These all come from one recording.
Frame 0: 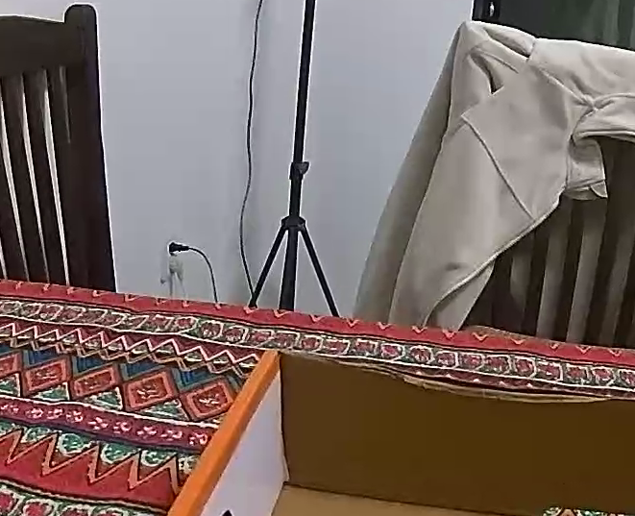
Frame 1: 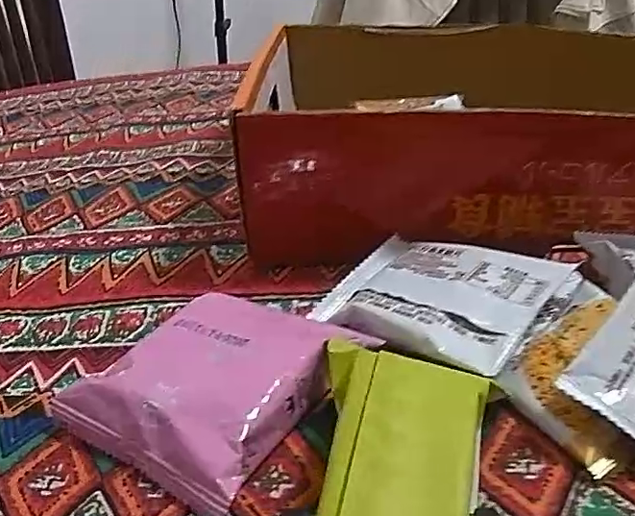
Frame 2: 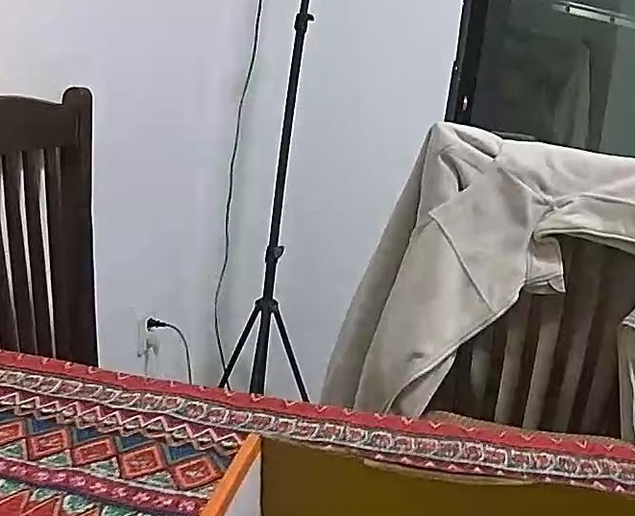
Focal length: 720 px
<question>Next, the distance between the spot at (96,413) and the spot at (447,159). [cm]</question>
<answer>70</answer>
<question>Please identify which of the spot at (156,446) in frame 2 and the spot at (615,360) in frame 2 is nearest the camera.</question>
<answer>spot at (156,446) in frame 2</answer>
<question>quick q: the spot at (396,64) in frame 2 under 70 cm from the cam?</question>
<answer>No.</answer>
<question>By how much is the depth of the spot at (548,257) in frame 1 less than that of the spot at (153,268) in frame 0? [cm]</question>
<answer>104</answer>
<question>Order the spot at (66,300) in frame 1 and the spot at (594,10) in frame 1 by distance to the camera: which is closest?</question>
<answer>spot at (66,300) in frame 1</answer>
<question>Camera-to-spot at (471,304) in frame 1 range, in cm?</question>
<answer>24</answer>
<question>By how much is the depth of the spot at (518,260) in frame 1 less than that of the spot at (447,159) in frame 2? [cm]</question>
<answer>79</answer>
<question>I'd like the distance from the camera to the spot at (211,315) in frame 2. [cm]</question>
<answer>173</answer>
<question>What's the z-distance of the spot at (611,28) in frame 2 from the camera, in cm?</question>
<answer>181</answer>
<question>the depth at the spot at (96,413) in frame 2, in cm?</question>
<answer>51</answer>
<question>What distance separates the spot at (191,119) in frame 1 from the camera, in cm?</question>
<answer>53</answer>
